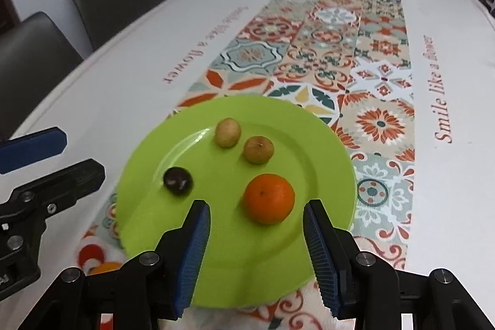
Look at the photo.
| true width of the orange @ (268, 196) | 0.039 m |
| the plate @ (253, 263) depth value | 0.193 m |
